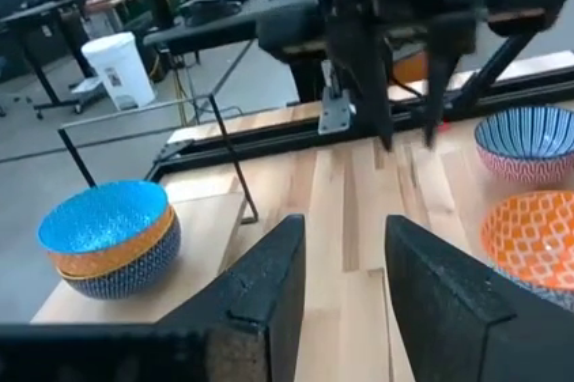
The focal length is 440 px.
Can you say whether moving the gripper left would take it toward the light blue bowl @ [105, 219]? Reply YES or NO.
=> YES
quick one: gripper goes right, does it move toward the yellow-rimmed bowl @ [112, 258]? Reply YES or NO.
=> NO
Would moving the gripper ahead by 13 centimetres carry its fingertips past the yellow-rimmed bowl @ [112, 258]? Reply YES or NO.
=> NO
